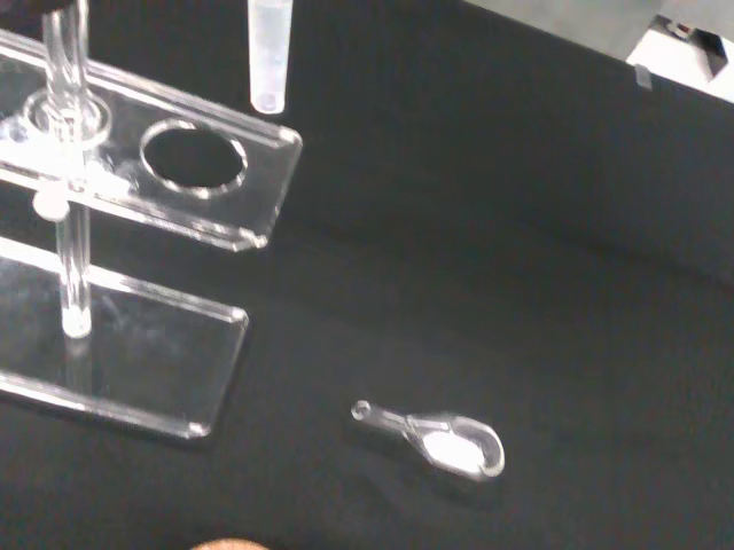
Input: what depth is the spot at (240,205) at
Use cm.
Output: 30.9
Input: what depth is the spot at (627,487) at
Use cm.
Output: 50.6
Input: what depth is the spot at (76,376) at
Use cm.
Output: 43.2
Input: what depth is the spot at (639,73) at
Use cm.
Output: 86.2
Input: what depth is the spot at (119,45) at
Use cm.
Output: 62.0
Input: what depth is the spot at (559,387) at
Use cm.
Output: 54.0
